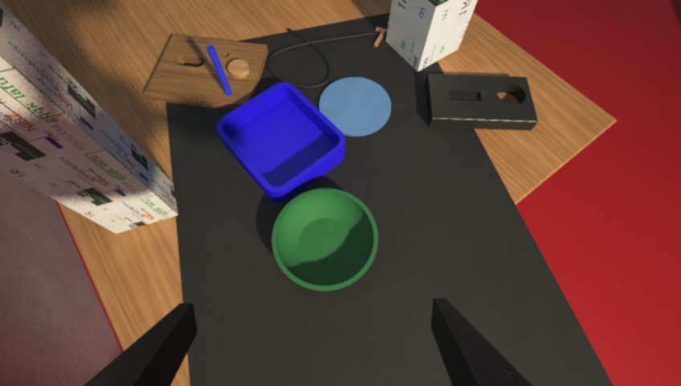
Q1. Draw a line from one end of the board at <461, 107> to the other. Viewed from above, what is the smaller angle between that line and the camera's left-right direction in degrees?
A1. 2°.

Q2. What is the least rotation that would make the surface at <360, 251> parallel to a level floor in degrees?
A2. 41°.

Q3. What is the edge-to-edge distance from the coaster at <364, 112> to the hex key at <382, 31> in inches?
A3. 2.4 inches.

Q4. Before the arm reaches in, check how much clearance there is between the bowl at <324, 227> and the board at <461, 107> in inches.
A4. 5.5 inches.

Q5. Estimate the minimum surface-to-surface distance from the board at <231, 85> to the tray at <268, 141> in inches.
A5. 0.3 inches.

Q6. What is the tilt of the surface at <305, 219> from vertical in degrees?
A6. 52°.

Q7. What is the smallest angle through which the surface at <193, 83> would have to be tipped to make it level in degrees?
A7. 0°.

